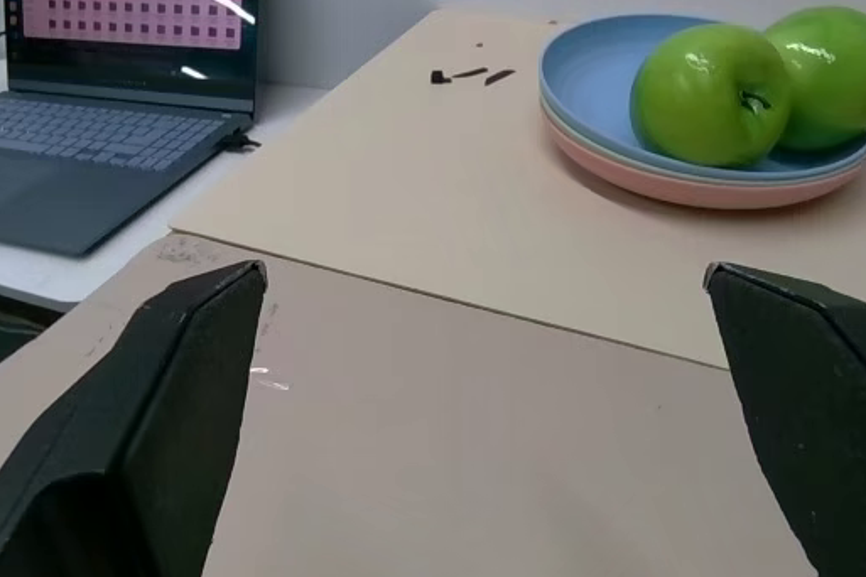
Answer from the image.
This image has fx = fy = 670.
### How broad is the apples? Measure in cm. Roughly is fine.
8 centimeters

### Can you tell how far the apples is from the camera? Measure in cm. Roughly is fine.
31 centimeters

